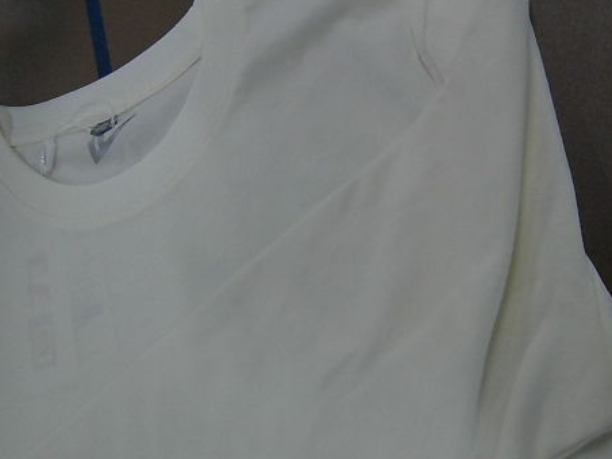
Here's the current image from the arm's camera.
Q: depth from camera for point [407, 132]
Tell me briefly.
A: Point [407, 132] is at a depth of 27.8 cm.
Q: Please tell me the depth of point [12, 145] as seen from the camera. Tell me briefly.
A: The camera is separated from point [12, 145] by 40.3 cm.
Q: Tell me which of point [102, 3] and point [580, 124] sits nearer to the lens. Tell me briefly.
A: Of point [580, 124] and point [102, 3], the one nearer the lens is point [580, 124].
